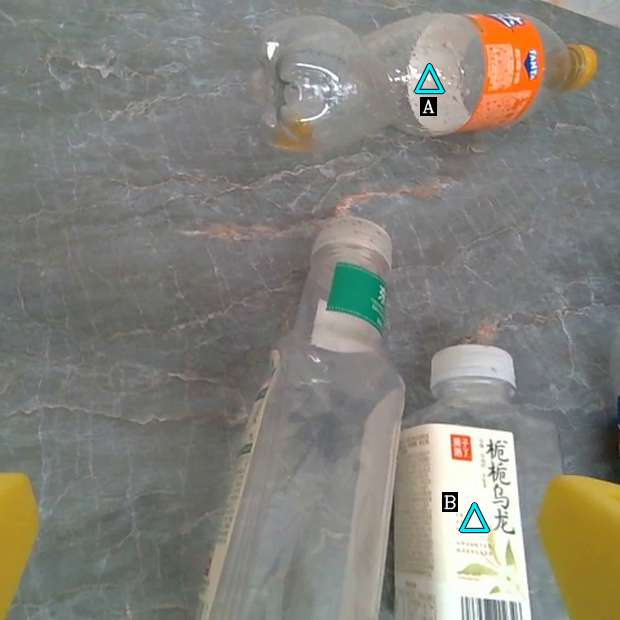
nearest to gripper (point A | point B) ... point B
